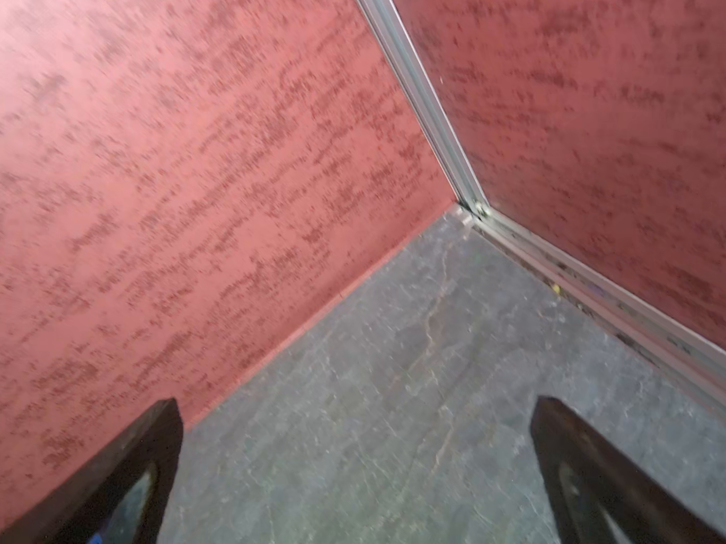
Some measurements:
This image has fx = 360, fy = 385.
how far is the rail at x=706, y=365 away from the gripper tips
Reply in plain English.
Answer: roughly 41 centimetres
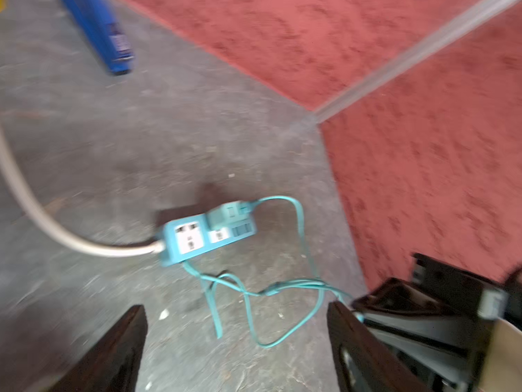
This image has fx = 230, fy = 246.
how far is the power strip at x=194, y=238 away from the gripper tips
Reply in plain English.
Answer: roughly 22 centimetres
